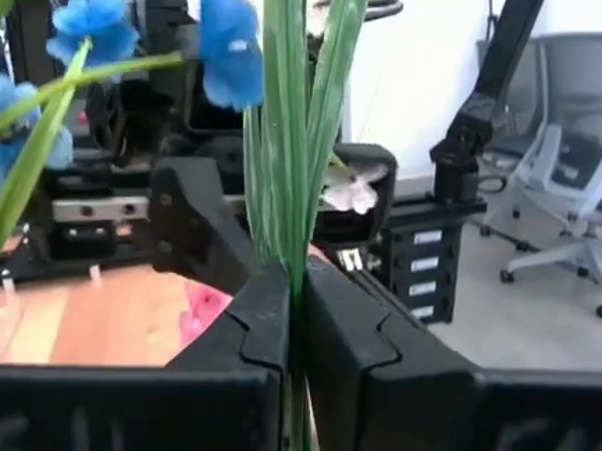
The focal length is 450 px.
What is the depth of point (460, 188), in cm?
68.2
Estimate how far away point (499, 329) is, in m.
1.713
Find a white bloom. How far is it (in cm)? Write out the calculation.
Pixel: (348, 194)
Edge pixels: (354, 170), (354, 210)
Size in the image = 210 - 170 = 40 px
Physical size ≈ 2.4 cm
Depth = focal length · physical size / size in the image = 450 · 2.4 / 40 = 27.0 cm
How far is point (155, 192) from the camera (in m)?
0.212
